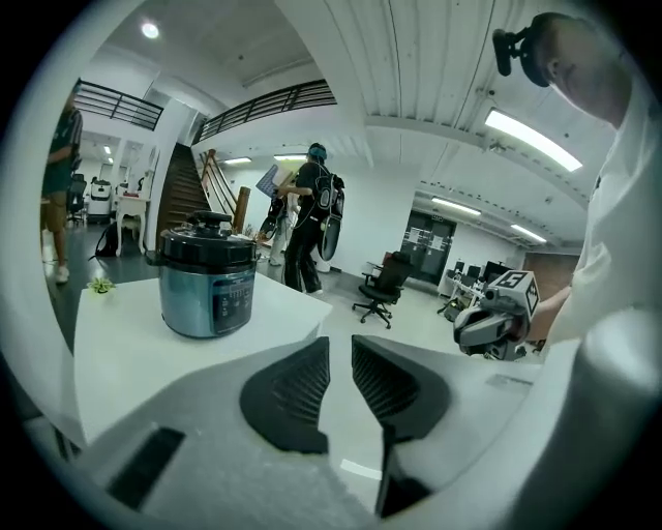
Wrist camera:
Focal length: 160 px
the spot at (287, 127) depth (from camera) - 2.364 metres
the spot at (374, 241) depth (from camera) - 3.104 metres
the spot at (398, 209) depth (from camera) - 2.898 metres
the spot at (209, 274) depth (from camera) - 0.245 metres
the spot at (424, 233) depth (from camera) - 4.930 metres
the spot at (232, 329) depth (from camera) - 0.308 metres
